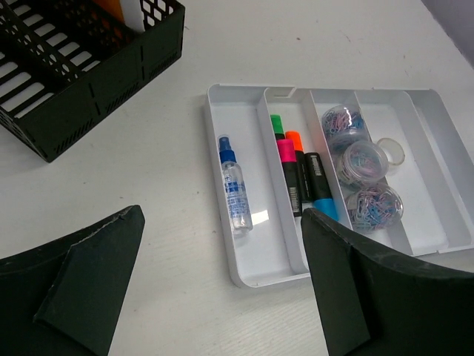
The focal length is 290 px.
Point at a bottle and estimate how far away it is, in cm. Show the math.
Position in the image: (235, 189)
Opposite edges: (224, 136), (244, 232)
Apparent span = √((244 - 224)² + (232 - 136)²) = 98 px
Real span ≈ 13.0 cm
Depth = focal length · real span / apparent span = 290 · 13.0 / 98 = 38.5 cm
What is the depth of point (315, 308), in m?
0.356
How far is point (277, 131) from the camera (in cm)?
41.8
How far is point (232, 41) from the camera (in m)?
0.493
